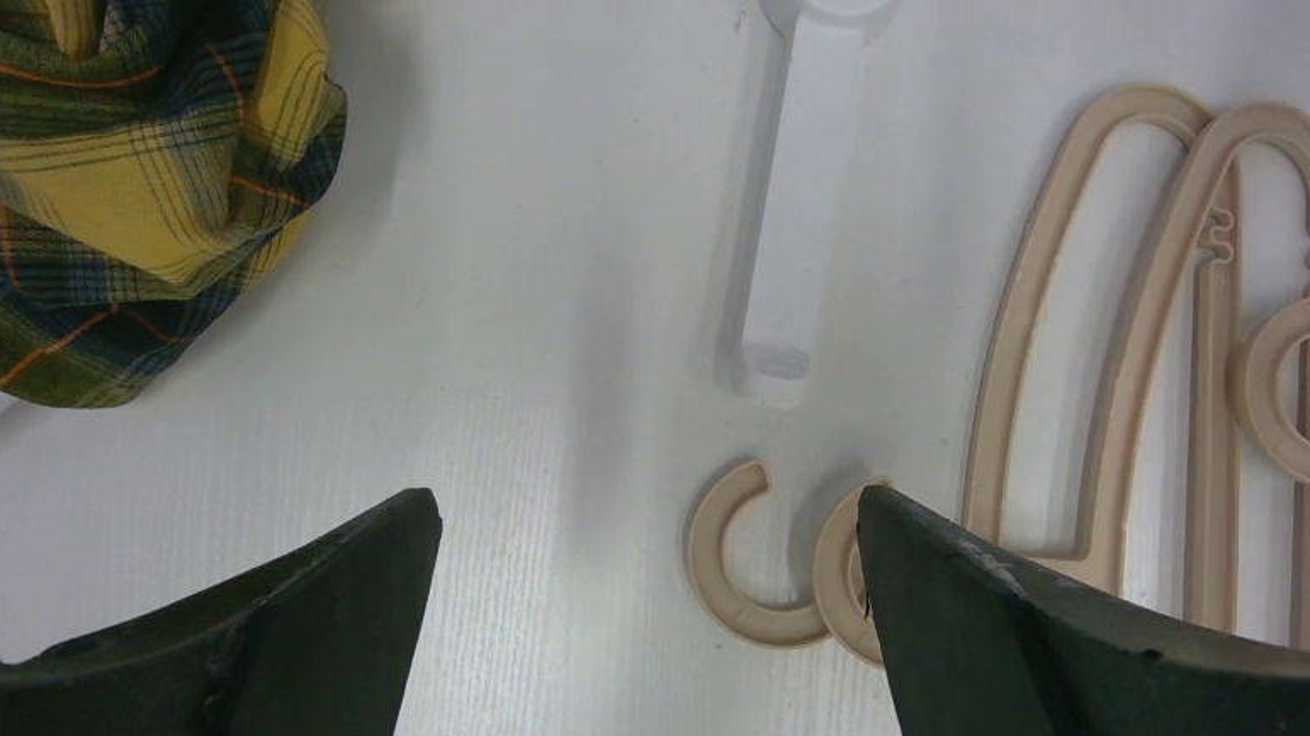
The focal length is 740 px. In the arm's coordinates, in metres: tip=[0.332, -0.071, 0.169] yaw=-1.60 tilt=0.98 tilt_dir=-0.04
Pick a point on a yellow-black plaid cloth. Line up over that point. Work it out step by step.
Yellow-black plaid cloth: pixel (136, 118)
Going straight down, the gripper lands at: (641, 490)
Gap right in the picture ≈ -0.148 m
Gap up in the picture ≈ 0.111 m
Picture right, in the arm's axes = (cos(yaw), sin(yaw)) = (cos(-1.60), sin(-1.60)) = (-0.029, -1.000)
Picture up, in the arm's axes = (-sin(yaw), cos(yaw)) = (1.000, -0.029)
Move = gap right · picture right + gap up · picture up = -0.148 · (-0.029, -1.000) + 0.111 · (1.000, -0.029) = (0.115, 0.145) m
New position = tip + move = (0.332, -0.071) + (0.115, 0.145) = (0.447, 0.074) m
Distance to move = √(0.115² + 0.145²) = 0.185 m
Lined up to begin with (within 0.02 m)? 0.185 ≥ 0.02, so no
